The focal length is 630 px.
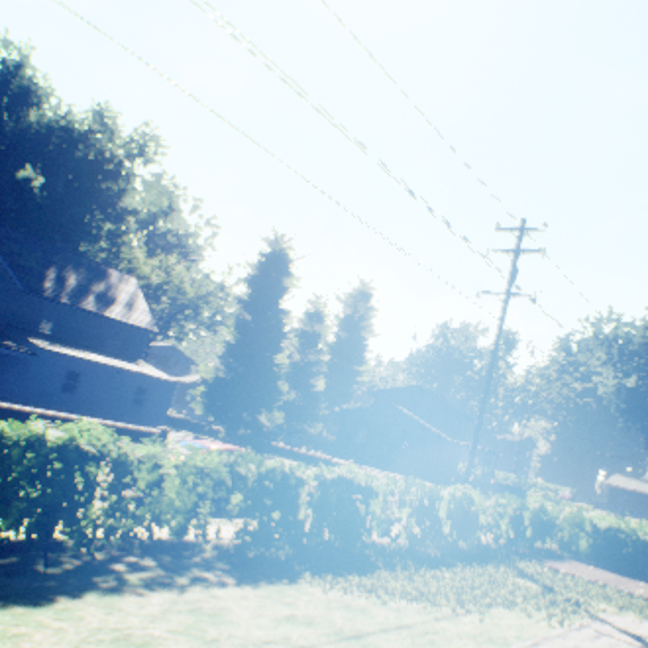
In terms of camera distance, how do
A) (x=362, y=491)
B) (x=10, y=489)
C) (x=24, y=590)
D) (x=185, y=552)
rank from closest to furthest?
(x=24, y=590)
(x=10, y=489)
(x=185, y=552)
(x=362, y=491)

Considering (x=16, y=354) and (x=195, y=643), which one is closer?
(x=195, y=643)

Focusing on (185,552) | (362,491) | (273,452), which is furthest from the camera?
(273,452)

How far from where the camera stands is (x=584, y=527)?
23676mm

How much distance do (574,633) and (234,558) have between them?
6490mm

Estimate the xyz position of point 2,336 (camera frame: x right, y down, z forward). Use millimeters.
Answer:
(-19312, 1015, 42638)

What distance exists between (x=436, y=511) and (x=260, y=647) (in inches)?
421

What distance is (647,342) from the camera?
35259mm

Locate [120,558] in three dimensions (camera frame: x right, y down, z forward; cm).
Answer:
(-305, 368, 1018)

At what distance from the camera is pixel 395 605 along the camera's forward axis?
10.5 m

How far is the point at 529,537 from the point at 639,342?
1881 cm

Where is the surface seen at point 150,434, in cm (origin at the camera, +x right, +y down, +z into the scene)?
(-751, 511, 2960)

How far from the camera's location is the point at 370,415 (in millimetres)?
65033

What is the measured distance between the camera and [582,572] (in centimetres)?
1920

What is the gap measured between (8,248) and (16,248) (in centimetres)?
68

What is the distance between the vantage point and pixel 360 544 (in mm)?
14288

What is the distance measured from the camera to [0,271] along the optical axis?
1755 inches

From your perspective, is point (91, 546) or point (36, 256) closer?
point (91, 546)

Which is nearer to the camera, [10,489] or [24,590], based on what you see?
[24,590]

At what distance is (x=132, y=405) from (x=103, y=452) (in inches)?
1503

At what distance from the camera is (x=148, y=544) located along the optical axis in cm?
1113

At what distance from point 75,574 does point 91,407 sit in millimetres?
37017

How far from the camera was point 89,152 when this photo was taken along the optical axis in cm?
6087
